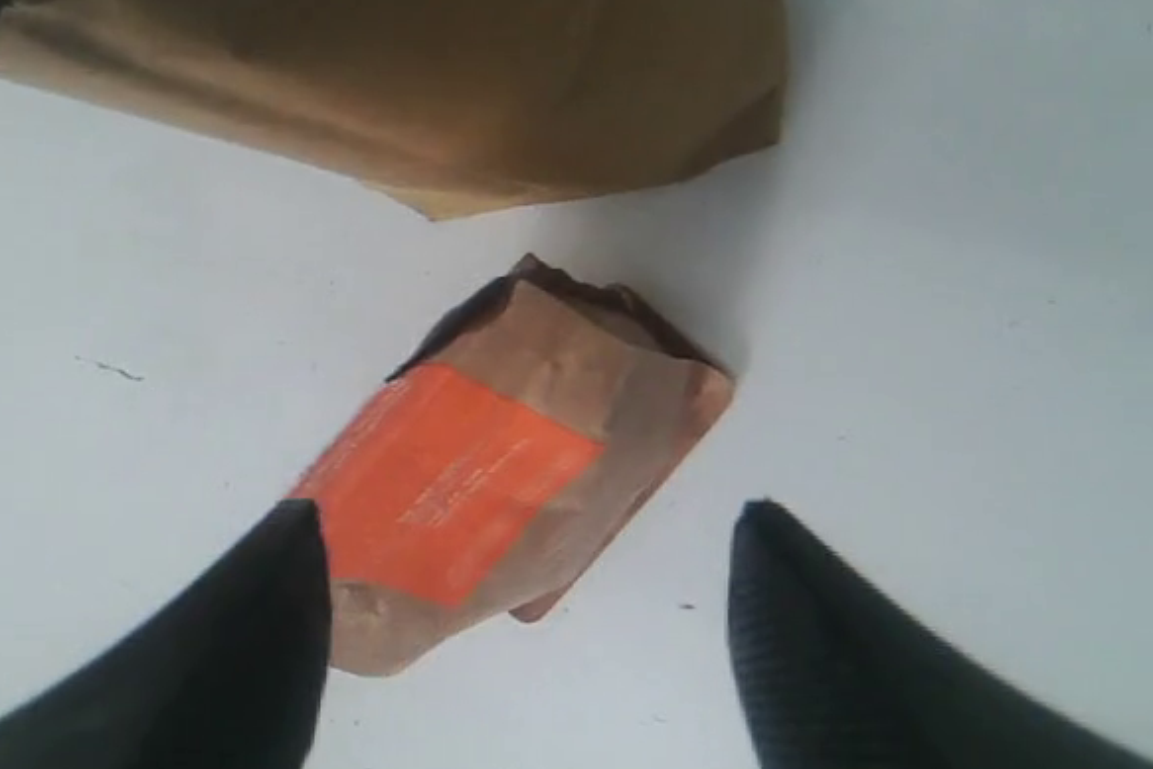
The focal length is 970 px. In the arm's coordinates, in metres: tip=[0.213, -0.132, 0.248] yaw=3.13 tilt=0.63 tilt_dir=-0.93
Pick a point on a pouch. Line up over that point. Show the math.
Pouch: at (521, 463)
Spot straight below the gripper: (802, 484)
Error right in the image ≈ -0.058 m
Error up in the image ≈ 0.009 m
Image right, in the arm's axes = (cos(yaw), sin(yaw)) = (cos(3.13), sin(3.13)) = (-1.000, 0.012)
Image up, in the arm's axes = (-sin(yaw), cos(yaw)) = (-0.012, -1.000)
Move = error right × image right + error up × image up = -0.058 × (-1.000, 0.012) + 0.009 × (-0.012, -1.000) = (0.058, -0.010) m
Goal = tip + move = (0.213, -0.132) + (0.058, -0.010) = (0.271, -0.142) m
Distance to move = √(0.058² + (-0.010)²) = 0.059 m
Already lined up (within 0.02 m)? 0.059 ≥ 0.02, so no
